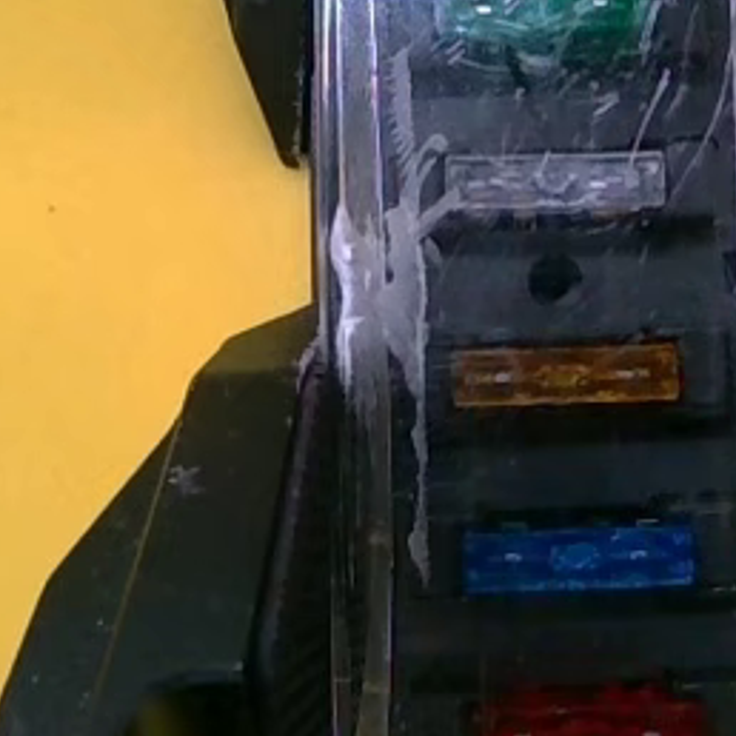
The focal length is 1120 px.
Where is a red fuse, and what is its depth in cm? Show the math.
Location: (623, 728)
Endpoints: (479, 731), (708, 727)
Size in pixels = √((708 - 479)² + (731 - 727)²) = 229 px
Physical size ≈ 1.7 cm
Depth = focal length · physical size / size in pixels = 1120 · 1.7 / 229 = 8.3 cm
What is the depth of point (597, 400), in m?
0.086
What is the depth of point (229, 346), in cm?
8.6
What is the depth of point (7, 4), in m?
0.136
